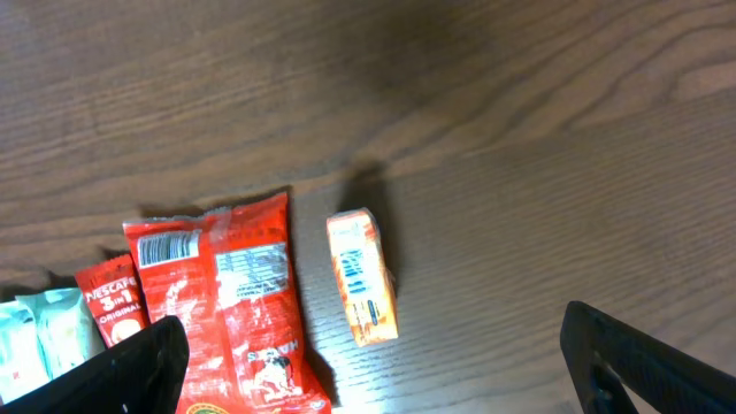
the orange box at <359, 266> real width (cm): 2.8
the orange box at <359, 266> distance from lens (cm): 20.8
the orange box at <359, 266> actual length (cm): 7.6
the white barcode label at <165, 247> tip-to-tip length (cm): 4.0
